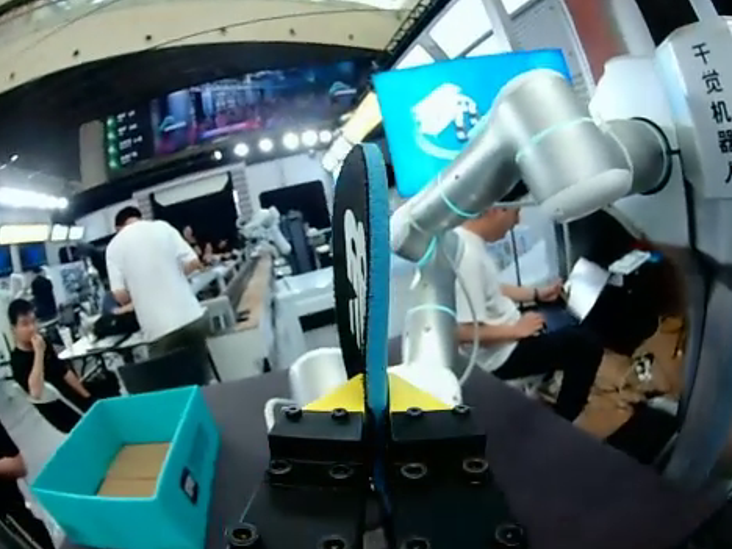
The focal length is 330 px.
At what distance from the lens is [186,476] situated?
1.351ft

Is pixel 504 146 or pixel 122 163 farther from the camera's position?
pixel 122 163

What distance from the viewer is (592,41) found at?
1476 millimetres

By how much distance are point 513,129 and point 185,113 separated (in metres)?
7.23

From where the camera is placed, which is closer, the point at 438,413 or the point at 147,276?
the point at 438,413

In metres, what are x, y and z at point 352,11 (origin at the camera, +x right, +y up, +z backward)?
(-0.305, 4.874, -4.752)

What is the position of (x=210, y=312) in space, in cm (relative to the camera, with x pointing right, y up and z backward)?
(-119.8, -30.5, -234.9)

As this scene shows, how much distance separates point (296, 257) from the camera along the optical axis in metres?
3.56

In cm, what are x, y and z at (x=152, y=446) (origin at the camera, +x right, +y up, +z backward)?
(-51.6, -42.6, -59.9)

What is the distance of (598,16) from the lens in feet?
4.28

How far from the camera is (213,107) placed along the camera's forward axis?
18.612 feet

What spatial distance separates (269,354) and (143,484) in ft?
7.48

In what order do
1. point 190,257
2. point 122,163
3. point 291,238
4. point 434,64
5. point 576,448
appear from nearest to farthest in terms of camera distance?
1. point 576,448
2. point 434,64
3. point 190,257
4. point 291,238
5. point 122,163

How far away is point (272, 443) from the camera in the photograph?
0.08m

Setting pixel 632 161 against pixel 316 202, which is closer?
pixel 632 161

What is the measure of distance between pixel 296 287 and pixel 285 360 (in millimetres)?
1154

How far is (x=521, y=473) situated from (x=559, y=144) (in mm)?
471

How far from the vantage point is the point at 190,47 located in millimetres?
4899

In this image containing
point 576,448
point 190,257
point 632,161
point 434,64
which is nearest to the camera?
point 632,161

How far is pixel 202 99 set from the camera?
5.58 meters

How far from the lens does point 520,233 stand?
8.069 feet

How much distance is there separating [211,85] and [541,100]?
23.944 feet

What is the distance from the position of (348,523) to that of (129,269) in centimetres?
181.2
